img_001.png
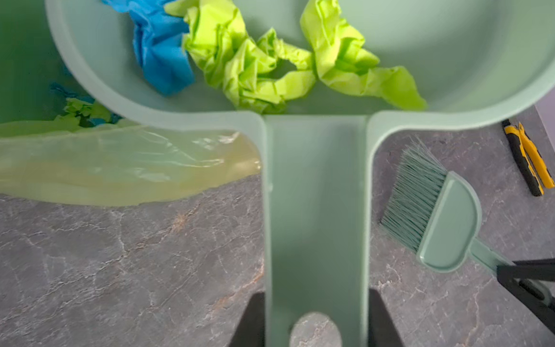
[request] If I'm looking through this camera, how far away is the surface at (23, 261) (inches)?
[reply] 14.6 in.
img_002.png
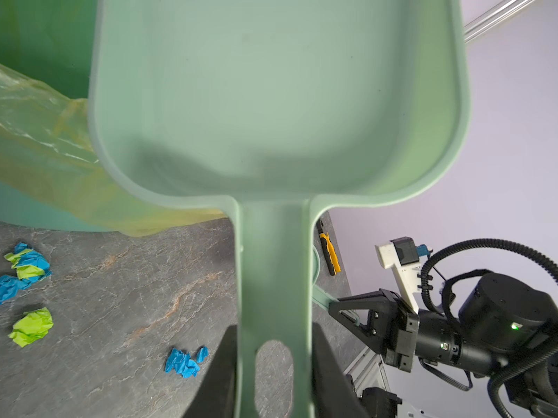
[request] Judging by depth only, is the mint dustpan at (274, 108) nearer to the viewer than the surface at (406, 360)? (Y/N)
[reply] Y.
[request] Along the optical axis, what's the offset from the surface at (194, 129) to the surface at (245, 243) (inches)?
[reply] -1.4 in.
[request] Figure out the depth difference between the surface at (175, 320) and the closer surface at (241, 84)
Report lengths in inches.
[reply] 9.8 in.
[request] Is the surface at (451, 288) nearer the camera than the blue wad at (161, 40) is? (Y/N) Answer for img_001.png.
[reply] N.
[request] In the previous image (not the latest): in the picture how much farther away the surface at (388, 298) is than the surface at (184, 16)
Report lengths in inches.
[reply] 13.4 in.
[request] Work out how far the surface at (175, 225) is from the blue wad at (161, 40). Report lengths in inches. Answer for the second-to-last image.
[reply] 12.6 in.
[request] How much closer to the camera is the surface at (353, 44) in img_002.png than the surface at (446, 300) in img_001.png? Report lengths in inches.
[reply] 14.2 in.
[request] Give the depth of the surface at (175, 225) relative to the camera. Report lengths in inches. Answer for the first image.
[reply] 16.1 in.
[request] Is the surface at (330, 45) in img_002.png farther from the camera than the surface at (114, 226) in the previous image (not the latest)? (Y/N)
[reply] N.
